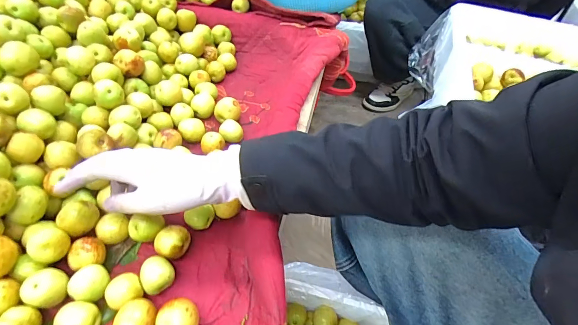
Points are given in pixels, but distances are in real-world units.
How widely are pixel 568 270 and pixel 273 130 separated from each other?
383mm

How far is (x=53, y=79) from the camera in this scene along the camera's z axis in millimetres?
455

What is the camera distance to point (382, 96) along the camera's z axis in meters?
1.240

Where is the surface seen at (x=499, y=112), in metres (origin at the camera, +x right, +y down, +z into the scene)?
(0.157, -0.037, 0.248)

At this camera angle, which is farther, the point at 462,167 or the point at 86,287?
the point at 86,287

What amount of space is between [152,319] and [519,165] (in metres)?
0.336

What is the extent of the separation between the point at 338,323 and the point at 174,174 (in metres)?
0.341

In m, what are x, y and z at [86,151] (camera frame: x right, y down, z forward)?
(-0.239, -0.013, 0.393)

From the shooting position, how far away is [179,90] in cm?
53.7

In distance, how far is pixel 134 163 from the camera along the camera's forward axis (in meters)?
0.347

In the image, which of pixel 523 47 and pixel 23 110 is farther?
pixel 523 47

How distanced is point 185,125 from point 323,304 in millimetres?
337

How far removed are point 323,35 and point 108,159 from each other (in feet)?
1.528

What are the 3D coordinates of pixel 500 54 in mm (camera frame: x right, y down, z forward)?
(523, -267, 824)

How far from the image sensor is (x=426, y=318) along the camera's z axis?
366mm

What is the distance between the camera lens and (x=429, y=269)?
0.359 m

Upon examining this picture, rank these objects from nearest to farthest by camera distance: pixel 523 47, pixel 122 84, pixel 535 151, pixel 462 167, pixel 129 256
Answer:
pixel 535 151
pixel 462 167
pixel 129 256
pixel 122 84
pixel 523 47

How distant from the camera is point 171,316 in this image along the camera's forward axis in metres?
0.315

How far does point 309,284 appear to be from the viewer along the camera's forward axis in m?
0.487

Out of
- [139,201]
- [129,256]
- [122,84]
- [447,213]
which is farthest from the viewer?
[122,84]

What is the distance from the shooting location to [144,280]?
350mm

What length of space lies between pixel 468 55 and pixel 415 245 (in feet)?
1.948
